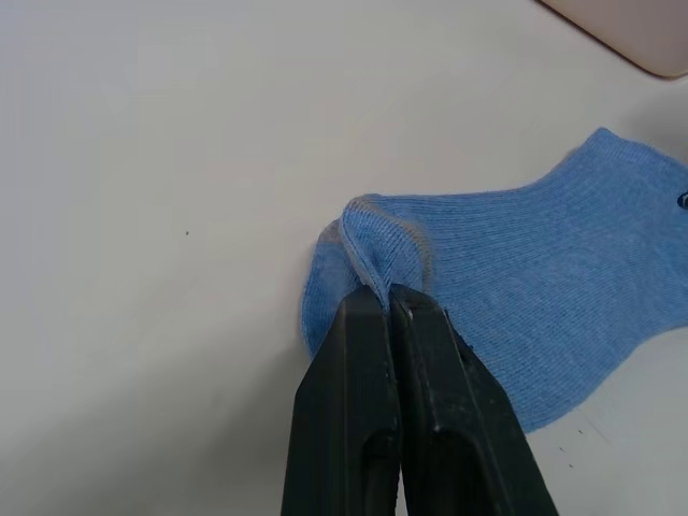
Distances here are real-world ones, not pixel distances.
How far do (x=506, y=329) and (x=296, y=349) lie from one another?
0.208ft

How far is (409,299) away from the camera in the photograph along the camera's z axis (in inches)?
3.22

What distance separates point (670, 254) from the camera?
0.178m

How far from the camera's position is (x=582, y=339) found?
0.447 ft

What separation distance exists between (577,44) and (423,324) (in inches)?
14.36

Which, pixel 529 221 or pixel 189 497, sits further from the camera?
pixel 529 221

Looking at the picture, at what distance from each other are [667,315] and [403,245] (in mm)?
125

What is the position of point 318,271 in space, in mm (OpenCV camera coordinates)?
(-7, 4, 122)

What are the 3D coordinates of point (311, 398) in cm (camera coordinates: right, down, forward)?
(-0.5, 2.1, 6.3)

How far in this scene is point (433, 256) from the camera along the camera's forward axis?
0.134 m

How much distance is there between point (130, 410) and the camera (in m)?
0.101

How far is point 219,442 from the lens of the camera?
10.2 cm

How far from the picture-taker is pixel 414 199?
142 millimetres

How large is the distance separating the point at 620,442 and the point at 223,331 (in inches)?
4.81

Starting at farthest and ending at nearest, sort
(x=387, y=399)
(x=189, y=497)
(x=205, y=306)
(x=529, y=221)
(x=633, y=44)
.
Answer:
(x=633, y=44), (x=529, y=221), (x=205, y=306), (x=189, y=497), (x=387, y=399)

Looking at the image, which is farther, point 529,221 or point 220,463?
point 529,221

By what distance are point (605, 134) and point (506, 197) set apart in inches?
3.57

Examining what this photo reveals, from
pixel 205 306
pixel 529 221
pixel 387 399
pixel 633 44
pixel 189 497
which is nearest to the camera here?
pixel 387 399

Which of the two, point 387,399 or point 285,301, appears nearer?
point 387,399

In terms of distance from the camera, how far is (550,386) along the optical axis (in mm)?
125

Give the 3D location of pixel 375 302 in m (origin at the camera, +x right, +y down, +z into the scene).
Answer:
(0.006, 0.009, 0.080)

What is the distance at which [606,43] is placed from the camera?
1.121ft

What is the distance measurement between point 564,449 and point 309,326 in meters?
0.081
